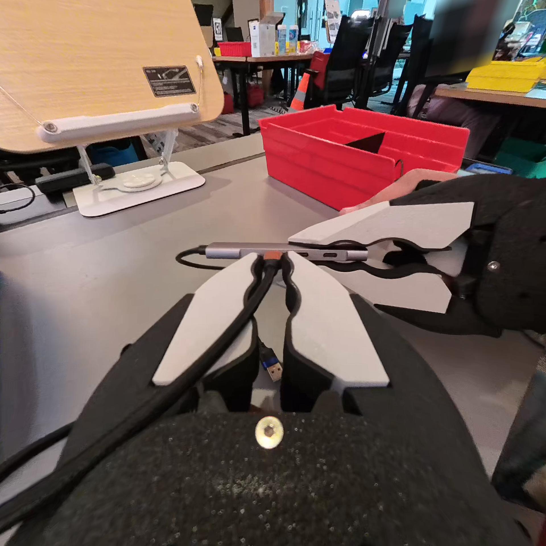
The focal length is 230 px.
The range from the camera to the red bin at [339, 165] is 0.332 metres.
From where the picture was taken, the grey table at [118, 280] is about 0.279 metres away.
Comparing how far the surface at [146, 157] and the wooden book stand at [103, 59] are from the camera, the nearer is the wooden book stand at [103, 59].
Given the surface at [248, 407] and the orange plug at [272, 256], the farther one from the lens is the surface at [248, 407].
